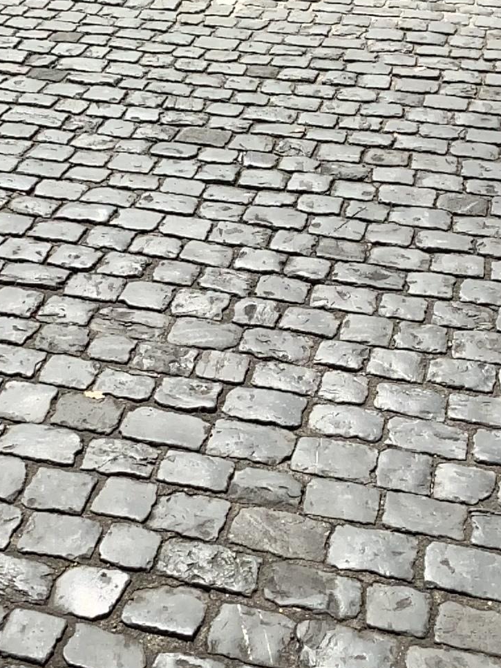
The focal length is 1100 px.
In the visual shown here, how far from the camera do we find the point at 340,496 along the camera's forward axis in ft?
7.44

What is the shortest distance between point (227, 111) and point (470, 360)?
1528 mm

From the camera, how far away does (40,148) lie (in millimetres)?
3555

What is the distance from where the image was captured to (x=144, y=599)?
2.02m

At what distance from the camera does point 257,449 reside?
238cm

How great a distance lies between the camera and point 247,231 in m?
3.15

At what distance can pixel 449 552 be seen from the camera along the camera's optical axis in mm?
2146

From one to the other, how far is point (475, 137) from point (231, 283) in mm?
1247

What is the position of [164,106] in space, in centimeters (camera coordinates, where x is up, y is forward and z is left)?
(79, 381, 30)

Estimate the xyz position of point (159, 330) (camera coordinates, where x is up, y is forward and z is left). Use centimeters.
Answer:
(1, 273, 23)

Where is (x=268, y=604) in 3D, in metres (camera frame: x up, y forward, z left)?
(-0.50, 2.02, -0.03)

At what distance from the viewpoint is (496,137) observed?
12.3 ft

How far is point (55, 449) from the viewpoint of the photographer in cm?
234

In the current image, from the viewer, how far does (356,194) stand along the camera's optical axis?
3367mm
